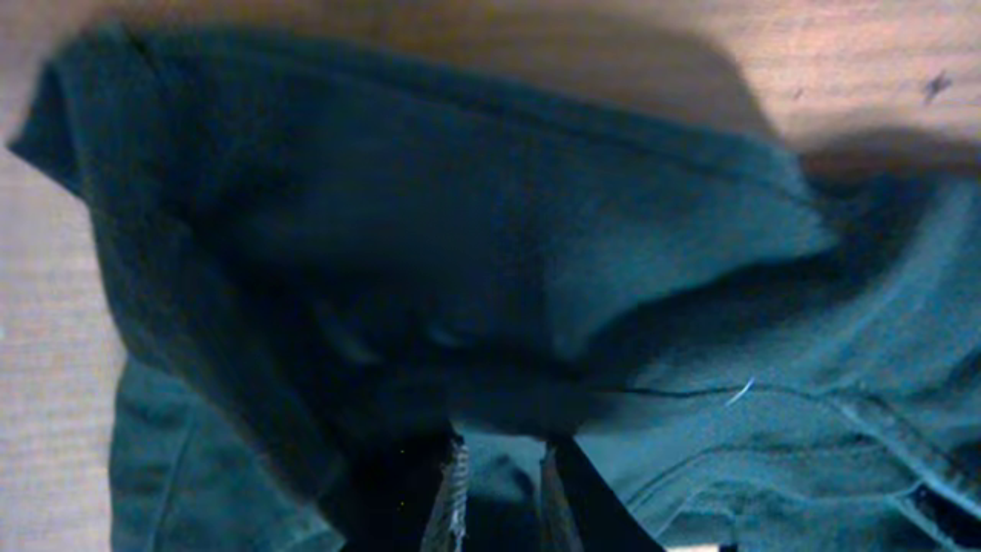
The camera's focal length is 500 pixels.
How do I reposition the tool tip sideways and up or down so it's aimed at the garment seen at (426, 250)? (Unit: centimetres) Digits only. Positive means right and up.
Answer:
-1.3, +3.3
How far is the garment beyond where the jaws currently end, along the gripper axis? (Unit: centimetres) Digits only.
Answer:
2.2
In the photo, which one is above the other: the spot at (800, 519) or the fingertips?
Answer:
the fingertips
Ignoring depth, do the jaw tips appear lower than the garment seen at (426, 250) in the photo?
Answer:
yes
